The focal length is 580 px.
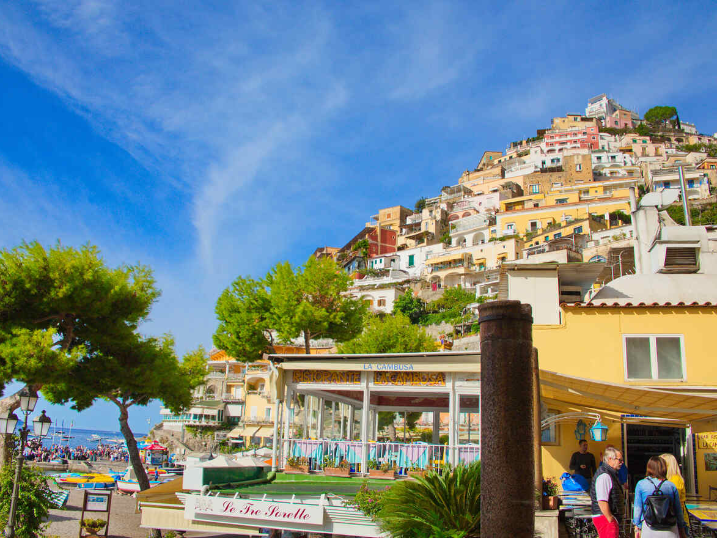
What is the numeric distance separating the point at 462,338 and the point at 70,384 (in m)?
37.5

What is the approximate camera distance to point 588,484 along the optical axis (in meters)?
10.2

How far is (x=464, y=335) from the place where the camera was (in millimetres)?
51368

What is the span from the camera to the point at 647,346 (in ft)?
43.5

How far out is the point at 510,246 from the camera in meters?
64.3

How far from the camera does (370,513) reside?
8950mm

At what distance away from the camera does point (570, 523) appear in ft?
25.7

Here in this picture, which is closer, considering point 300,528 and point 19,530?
point 300,528

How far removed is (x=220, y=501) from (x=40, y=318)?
996 cm

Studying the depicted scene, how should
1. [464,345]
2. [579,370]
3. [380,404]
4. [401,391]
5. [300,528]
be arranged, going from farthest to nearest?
[464,345] → [380,404] → [579,370] → [401,391] → [300,528]

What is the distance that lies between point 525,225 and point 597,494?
66.1m

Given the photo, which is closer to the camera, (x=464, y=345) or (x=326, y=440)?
(x=326, y=440)

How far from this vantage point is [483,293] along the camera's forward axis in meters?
60.1

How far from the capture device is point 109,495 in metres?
14.2

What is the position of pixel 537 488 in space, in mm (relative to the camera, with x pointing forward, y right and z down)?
(7387, 2261, 2768)

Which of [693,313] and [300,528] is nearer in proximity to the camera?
[300,528]

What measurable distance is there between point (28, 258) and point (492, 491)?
51.6ft

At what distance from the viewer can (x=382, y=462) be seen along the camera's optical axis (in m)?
11.3

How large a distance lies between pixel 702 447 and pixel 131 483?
80.8 feet

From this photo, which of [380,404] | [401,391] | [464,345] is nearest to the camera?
[401,391]

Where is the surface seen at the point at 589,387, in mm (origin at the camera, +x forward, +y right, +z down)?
(9335, 3680, 1895)

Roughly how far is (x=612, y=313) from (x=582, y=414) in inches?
187

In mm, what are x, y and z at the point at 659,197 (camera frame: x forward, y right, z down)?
(18854, 9653, -2305)
